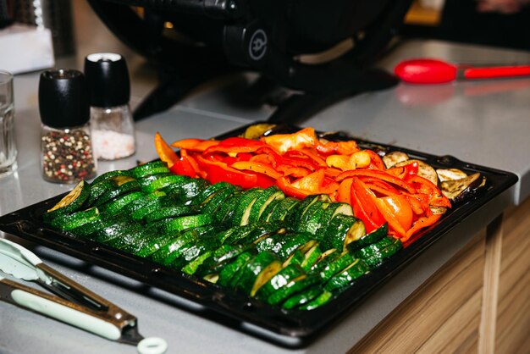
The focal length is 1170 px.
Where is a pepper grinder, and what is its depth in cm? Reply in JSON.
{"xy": [65, 127], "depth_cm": 143.4}
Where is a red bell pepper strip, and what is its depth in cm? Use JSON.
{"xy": [377, 175], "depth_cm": 130.1}
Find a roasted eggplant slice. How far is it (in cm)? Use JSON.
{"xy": [463, 187], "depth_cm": 133.9}
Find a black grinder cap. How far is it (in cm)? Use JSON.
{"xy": [63, 98], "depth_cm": 141.0}
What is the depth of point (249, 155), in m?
1.400
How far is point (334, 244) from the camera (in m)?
1.221
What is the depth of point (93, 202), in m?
1.312
